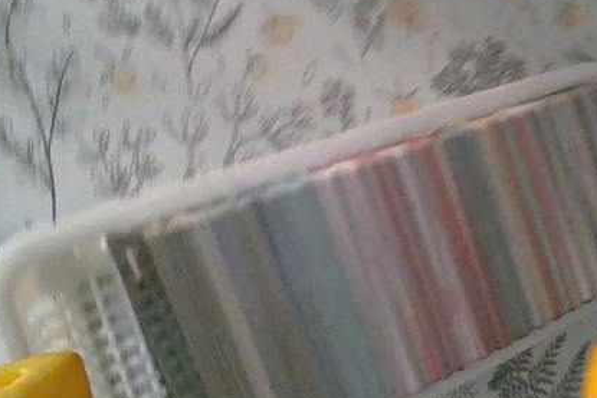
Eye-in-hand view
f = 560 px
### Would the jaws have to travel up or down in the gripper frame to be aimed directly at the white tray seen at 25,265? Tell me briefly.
It's down in the gripper's frame.

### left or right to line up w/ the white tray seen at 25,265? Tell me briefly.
Pretty sure it's left.

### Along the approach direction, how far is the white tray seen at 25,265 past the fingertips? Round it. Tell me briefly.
4 inches ahead.

